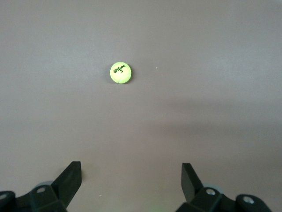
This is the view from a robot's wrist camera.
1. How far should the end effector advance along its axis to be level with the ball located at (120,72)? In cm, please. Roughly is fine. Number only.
38
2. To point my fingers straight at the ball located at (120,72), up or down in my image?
up
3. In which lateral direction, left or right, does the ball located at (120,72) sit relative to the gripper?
left
